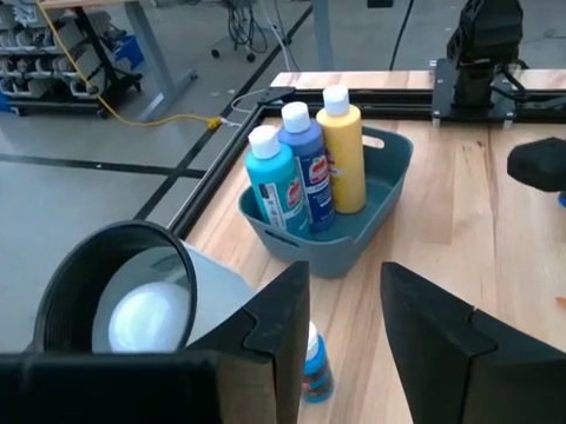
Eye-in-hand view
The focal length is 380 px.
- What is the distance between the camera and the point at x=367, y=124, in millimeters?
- around 647 millimeters
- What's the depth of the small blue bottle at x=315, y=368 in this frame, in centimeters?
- around 29.8 centimeters
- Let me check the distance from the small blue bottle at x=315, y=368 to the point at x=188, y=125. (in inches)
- around 96.7 inches
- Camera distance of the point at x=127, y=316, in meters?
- around 0.236 meters
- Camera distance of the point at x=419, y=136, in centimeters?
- around 59.8 centimeters
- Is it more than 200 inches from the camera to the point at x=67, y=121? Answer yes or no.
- no
